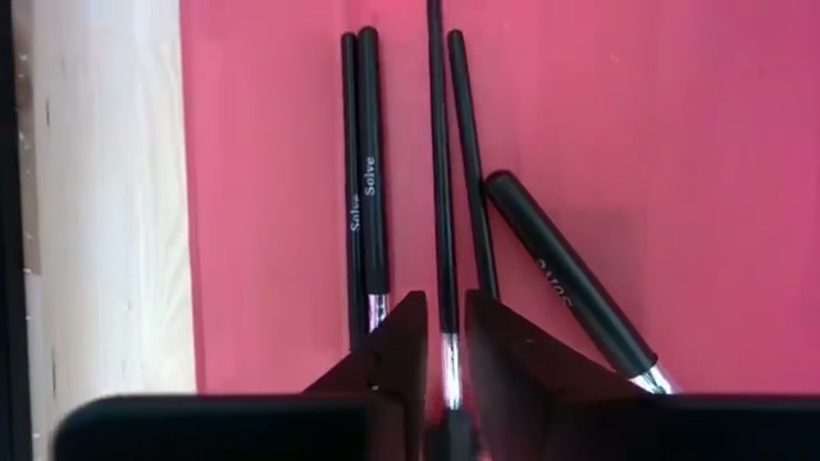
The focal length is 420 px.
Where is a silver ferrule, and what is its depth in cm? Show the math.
Location: (451, 370)
Edges: (448, 333), (454, 408)
Apparent size = sqrt((454 - 448)^2 + (408 - 333)^2) = 75 px
Actual size: about 2.3 cm
Depth = focal length * actual size / apparent size = 420 * 2.3 / 75 = 12.9 cm
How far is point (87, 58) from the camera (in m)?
0.146
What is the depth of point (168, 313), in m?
0.148
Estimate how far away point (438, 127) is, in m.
0.124
